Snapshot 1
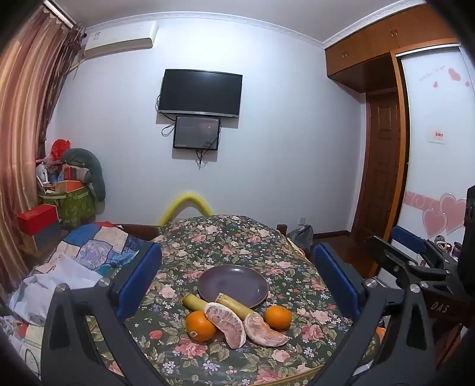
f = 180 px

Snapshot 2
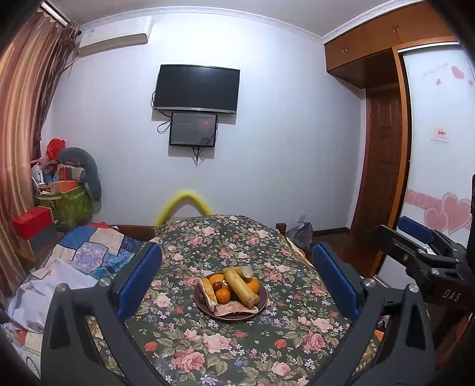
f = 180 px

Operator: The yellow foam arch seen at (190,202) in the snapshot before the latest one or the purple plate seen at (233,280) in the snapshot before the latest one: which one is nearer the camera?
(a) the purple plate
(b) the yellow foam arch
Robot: a
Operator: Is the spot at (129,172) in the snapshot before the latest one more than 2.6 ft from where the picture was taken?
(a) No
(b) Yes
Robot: b
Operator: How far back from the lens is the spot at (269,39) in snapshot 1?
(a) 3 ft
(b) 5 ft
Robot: b
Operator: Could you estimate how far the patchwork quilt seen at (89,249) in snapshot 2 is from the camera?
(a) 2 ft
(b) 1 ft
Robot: a
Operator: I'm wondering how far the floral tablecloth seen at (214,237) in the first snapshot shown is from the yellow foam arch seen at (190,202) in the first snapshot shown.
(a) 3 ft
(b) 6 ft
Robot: a
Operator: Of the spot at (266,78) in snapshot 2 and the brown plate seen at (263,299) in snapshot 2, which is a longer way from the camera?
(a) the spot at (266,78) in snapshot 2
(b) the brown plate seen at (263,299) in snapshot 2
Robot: a
